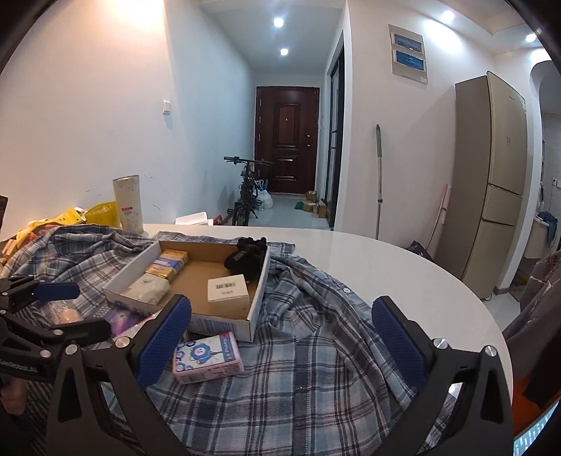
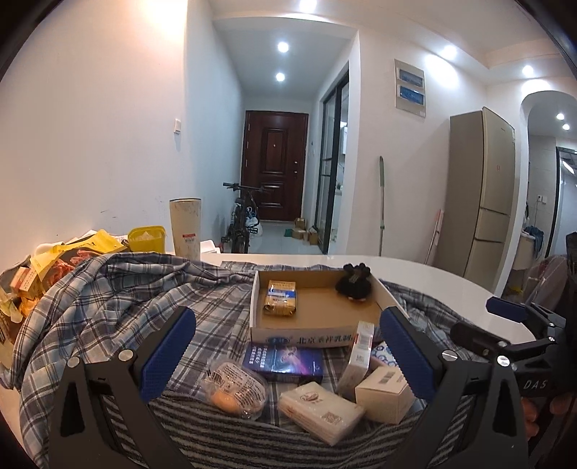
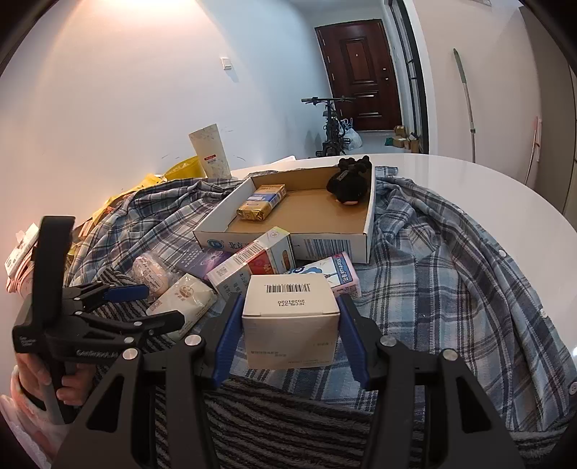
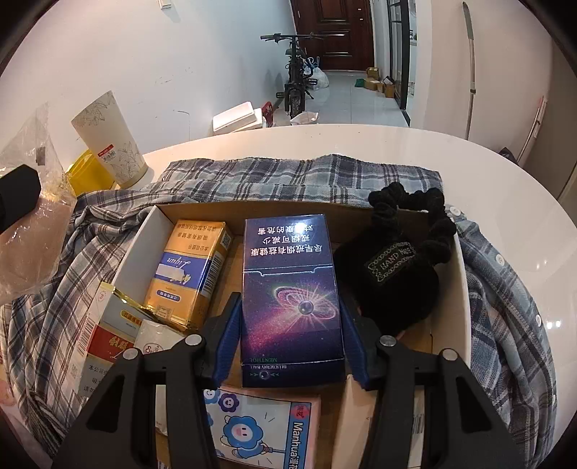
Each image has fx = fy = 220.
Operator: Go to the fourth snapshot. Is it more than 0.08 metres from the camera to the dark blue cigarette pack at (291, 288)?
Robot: yes
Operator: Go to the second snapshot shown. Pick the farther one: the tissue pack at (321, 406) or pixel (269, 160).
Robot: pixel (269, 160)
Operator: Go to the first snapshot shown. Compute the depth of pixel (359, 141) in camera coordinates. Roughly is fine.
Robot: 1.33 metres
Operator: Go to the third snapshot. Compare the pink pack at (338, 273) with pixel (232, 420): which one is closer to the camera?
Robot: pixel (232, 420)
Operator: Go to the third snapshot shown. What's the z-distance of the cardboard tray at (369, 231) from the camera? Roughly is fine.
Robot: 0.21 metres
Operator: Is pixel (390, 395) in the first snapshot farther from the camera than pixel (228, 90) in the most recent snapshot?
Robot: no
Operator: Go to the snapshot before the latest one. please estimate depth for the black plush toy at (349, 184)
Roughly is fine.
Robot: 0.30 metres
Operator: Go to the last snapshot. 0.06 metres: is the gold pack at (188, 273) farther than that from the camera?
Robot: yes
